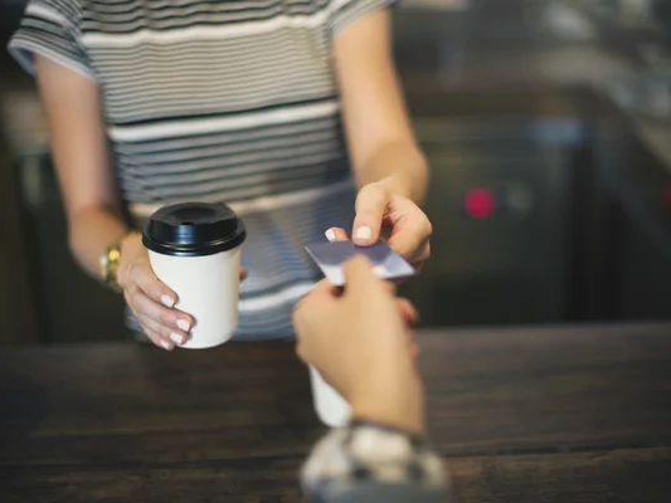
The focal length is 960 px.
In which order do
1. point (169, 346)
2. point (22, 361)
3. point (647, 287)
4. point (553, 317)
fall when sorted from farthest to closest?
1. point (553, 317)
2. point (647, 287)
3. point (22, 361)
4. point (169, 346)

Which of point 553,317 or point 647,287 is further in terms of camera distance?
point 553,317

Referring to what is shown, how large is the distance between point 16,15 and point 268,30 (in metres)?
1.13

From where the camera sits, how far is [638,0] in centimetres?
223

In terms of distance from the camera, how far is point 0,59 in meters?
2.17

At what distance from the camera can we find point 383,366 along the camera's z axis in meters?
0.59

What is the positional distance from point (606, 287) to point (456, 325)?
331mm

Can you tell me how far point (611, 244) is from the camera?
1.94 metres

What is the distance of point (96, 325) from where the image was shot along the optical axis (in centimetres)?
205

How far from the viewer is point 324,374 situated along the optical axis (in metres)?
0.65

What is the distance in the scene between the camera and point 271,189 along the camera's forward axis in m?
1.25

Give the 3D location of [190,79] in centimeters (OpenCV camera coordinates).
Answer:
(-18, -21, 118)

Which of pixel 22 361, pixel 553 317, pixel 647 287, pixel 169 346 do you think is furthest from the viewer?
pixel 553 317

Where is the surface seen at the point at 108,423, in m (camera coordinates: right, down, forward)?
(-0.23, 0.18, 0.99)

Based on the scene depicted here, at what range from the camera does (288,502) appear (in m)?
0.85

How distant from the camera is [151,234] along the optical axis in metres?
0.84

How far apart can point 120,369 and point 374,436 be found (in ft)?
2.01

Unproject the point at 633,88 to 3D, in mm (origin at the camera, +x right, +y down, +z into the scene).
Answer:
(636, -347, 2032)

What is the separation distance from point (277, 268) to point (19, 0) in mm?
1188

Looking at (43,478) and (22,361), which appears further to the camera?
(22,361)

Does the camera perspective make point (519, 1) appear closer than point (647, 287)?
No

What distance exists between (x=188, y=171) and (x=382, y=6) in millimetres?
318

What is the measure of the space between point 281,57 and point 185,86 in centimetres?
12
